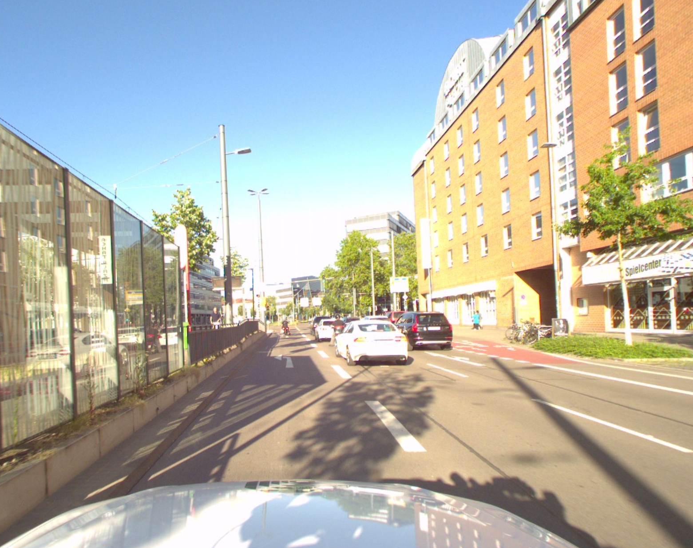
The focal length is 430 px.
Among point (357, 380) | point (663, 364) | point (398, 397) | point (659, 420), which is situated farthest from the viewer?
point (663, 364)

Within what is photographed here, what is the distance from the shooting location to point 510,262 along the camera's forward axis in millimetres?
35907

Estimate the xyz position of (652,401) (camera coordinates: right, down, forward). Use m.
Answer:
(5.22, 2.24, 8.36)

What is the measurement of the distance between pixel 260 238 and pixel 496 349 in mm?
28592

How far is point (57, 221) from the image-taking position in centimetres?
401

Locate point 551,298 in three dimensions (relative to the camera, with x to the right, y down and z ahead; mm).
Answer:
(14819, 1955, 35237)

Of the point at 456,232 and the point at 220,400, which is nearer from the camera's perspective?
the point at 220,400

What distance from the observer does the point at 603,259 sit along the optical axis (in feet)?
88.2

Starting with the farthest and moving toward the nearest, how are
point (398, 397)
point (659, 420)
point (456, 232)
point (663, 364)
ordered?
point (456, 232), point (663, 364), point (398, 397), point (659, 420)

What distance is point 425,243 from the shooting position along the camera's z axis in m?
53.0

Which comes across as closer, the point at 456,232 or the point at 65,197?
the point at 65,197

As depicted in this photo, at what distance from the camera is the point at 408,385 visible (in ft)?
32.4

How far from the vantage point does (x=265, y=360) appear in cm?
1560

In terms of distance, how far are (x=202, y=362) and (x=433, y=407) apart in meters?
5.62

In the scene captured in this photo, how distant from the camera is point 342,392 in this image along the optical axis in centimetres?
877

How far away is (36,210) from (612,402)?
9.15 metres

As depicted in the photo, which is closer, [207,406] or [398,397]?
[207,406]

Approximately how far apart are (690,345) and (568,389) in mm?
11531

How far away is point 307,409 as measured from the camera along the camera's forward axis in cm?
708

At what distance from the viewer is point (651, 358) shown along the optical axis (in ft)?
48.7

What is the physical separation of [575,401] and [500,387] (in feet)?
5.37

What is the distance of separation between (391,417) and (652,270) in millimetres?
20598

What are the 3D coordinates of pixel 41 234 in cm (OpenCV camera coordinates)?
(-285, -38, 364)
